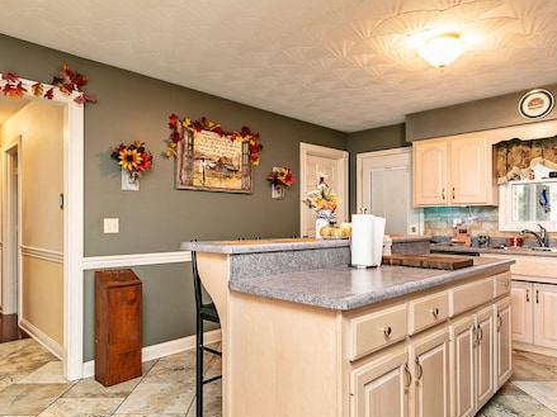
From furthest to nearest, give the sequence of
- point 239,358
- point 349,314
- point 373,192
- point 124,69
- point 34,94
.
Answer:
point 373,192, point 124,69, point 34,94, point 239,358, point 349,314

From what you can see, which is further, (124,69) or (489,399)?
(124,69)

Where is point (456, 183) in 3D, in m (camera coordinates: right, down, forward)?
(1.91, -0.27, 4.31)

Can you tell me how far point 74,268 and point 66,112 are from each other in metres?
1.18

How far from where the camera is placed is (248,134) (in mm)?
4274

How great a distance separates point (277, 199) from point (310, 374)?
332 cm

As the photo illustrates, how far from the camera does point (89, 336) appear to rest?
308cm

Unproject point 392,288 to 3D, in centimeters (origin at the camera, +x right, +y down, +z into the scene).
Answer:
(44, 31, 155)

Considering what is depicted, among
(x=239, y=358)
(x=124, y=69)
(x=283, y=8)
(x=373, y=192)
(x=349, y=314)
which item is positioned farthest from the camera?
(x=373, y=192)

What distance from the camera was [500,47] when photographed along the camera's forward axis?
2.89m

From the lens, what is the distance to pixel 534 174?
159 inches

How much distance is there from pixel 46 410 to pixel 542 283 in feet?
12.8

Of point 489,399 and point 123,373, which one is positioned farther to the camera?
point 123,373

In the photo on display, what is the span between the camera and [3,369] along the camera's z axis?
3.17m

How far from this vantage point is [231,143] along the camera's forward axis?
13.6 ft

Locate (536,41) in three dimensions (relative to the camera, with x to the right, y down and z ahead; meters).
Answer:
(1.77, -1.15, 2.78)

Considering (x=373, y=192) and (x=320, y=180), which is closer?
(x=320, y=180)

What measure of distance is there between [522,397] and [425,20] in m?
2.53

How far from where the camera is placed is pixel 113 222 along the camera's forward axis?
128 inches

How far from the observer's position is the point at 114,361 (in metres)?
2.88

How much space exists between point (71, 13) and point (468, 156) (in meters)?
3.73

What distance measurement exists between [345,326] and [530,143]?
3.70 meters

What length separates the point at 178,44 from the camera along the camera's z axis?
287cm
